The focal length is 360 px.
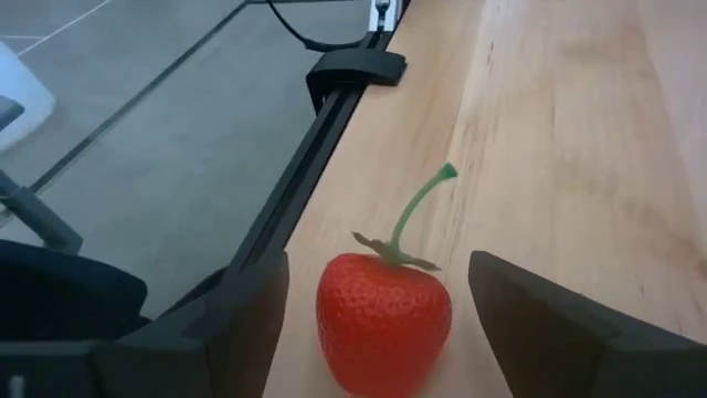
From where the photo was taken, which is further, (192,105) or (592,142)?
(192,105)

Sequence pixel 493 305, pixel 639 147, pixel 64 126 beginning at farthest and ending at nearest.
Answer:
pixel 64 126
pixel 639 147
pixel 493 305

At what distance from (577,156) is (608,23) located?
0.116 m

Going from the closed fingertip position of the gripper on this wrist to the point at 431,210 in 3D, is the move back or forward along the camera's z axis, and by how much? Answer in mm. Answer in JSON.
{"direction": "forward", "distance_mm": 34}

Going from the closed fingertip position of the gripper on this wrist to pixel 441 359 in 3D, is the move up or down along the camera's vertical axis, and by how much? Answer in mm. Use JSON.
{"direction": "down", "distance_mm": 29}

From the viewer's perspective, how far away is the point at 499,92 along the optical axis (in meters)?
0.183

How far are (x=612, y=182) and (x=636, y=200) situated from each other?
1.0cm

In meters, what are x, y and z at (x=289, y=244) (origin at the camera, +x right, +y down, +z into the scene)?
(-0.024, 0.017, 0.144)

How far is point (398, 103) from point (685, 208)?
126 mm

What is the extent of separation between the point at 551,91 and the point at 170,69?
2.250 meters

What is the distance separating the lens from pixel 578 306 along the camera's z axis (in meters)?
0.070

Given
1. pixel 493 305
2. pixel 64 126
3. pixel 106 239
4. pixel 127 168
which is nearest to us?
pixel 493 305

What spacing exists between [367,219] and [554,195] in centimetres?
7.3

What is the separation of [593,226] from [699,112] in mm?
82

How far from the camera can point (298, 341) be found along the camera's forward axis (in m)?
0.119

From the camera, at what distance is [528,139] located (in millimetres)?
159

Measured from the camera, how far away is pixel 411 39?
23.0 centimetres

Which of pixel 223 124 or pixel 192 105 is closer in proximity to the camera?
pixel 223 124

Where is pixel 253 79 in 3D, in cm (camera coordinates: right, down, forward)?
(-49.3, -62.7, 181.4)

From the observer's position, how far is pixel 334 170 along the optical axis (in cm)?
16.7

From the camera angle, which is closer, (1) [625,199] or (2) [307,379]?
(2) [307,379]

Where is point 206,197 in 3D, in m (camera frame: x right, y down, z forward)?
(-0.534, -0.020, 1.322)

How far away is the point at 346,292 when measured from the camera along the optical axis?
0.097m

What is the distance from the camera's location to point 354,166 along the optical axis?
16.7 centimetres

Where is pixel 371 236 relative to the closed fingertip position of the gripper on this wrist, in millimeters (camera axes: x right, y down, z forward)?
(-2, -5, 31)

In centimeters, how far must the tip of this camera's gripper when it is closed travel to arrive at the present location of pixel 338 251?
3.3

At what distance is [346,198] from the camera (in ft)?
0.509
